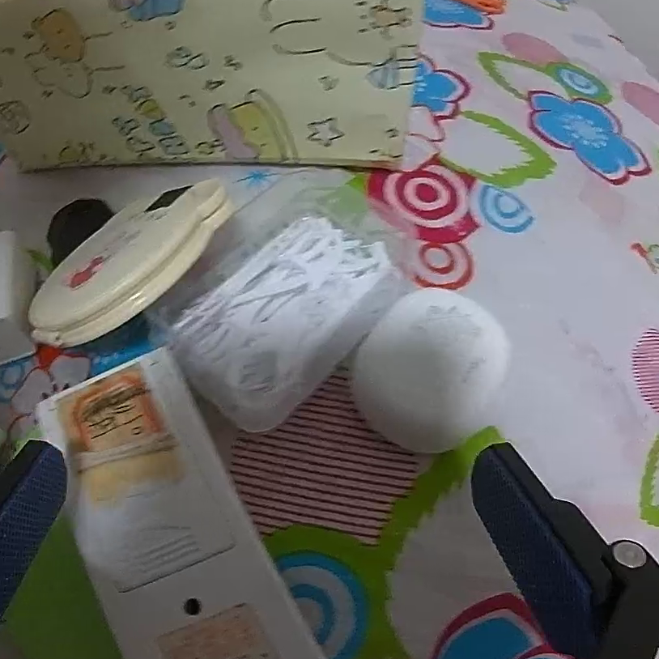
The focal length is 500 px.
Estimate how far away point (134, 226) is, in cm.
17.5
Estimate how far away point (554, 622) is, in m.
0.06
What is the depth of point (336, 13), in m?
0.15
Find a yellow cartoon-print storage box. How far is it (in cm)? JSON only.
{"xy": [193, 74], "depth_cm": 17.9}
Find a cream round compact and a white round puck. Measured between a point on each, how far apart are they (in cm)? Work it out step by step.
Cream round compact: pixel (130, 265), depth ≈ 14.9 cm
White round puck: pixel (434, 370), depth ≈ 14.3 cm
Difference across the image ≈ 9.7 cm
Depth difference = 14.9 - 14.3 = 0.6 cm
Distance = √(difference across the image² + depth difference²) = √(9.7² + 0.6²) = 9.7 cm
